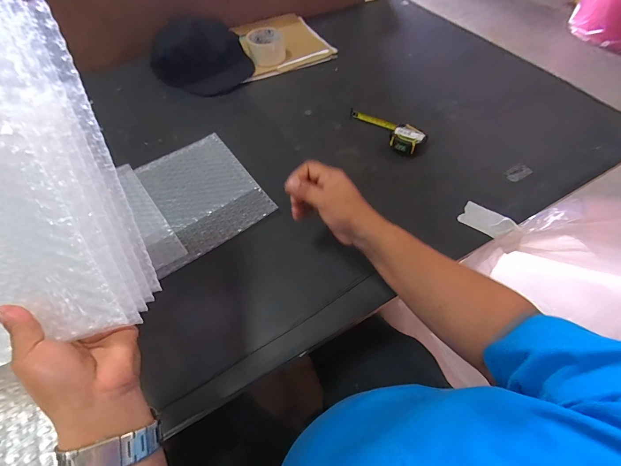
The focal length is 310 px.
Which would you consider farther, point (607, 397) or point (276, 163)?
point (276, 163)

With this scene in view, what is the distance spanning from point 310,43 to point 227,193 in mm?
514

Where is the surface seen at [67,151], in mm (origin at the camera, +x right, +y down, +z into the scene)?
(-169, -56, 215)

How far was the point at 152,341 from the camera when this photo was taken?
1.271ft

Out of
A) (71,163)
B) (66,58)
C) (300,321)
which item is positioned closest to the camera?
(71,163)

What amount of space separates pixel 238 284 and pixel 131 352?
19.8 cm

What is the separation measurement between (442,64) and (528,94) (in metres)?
0.19

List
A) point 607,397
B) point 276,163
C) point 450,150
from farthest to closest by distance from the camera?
point 450,150, point 276,163, point 607,397

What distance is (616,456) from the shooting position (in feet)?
0.51

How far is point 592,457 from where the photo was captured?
16.0 cm

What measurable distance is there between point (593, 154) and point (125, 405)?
38.10 inches

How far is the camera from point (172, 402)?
358 mm

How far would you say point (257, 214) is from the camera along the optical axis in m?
0.48

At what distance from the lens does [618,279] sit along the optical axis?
616mm

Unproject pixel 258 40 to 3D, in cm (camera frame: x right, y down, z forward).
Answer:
(-12.5, -46.1, 74.6)

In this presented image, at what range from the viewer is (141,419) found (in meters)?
0.23

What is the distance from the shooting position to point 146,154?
23.12 inches

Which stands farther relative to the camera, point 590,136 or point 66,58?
point 590,136

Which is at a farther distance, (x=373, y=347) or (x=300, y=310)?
(x=373, y=347)

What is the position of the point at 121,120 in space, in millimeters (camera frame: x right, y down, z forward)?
(-386, -230, 634)

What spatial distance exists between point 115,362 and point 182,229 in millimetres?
269

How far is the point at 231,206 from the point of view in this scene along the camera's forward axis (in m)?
0.50

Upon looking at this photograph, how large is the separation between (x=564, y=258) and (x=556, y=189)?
1.414 ft
